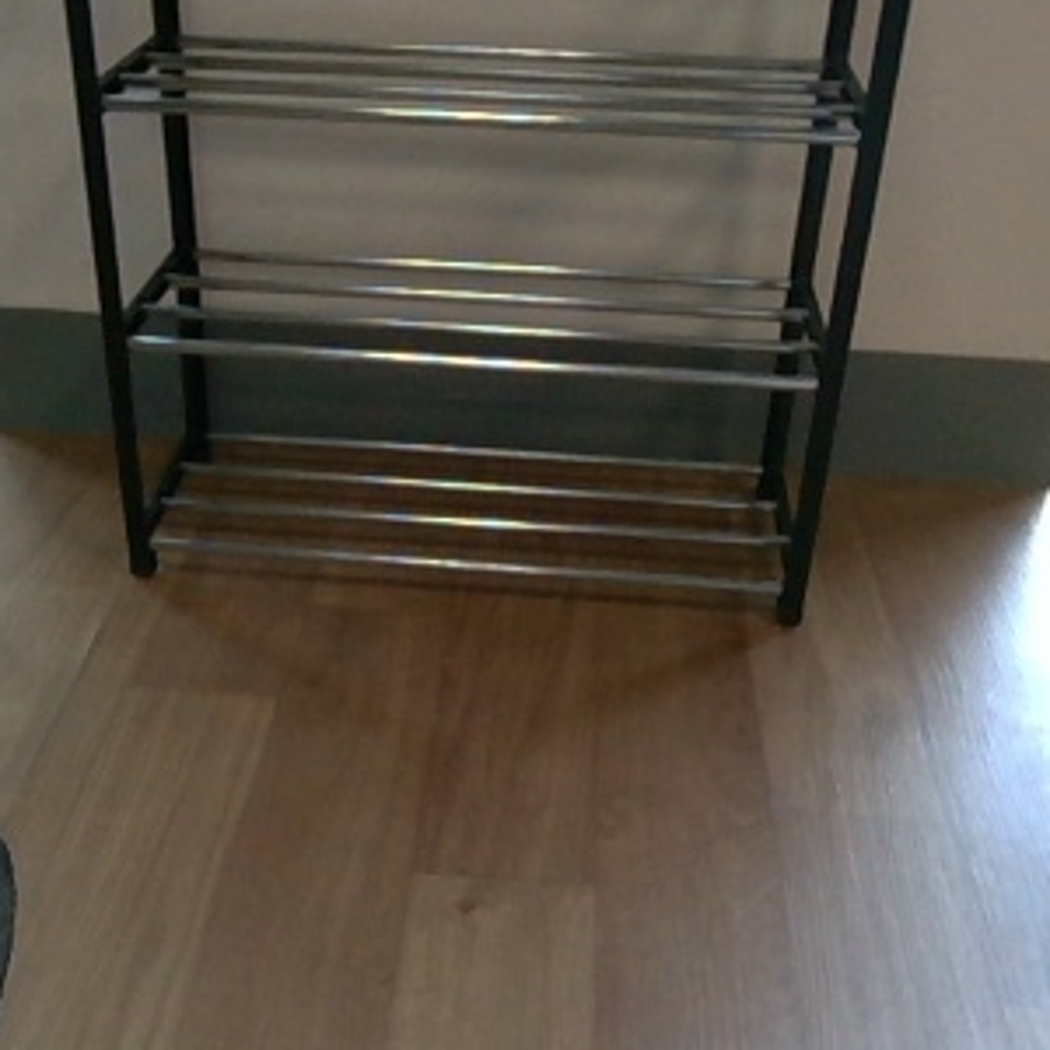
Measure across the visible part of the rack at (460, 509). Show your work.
Real size ≈ 52.9 cm
Edges: (82, 164), (880, 164)
Size in pixels = 880 − 82 = 798 px
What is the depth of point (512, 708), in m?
0.91
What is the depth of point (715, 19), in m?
1.04
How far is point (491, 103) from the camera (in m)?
1.07
